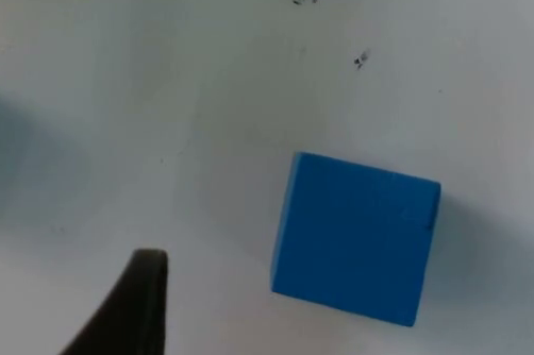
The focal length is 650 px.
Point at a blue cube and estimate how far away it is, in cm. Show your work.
Location: (355, 237)
Opposite edges: (279, 222), (428, 255)
Size in the image = √((428 - 279)² + (255 - 222)²) = 153 px
Actual size ≈ 5.1 cm
Depth = focal length × actual size / size in the image = 650 × 5.1 / 153 = 21.7 cm
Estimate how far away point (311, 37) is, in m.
0.280
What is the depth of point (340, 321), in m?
0.270
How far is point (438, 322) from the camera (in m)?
0.265
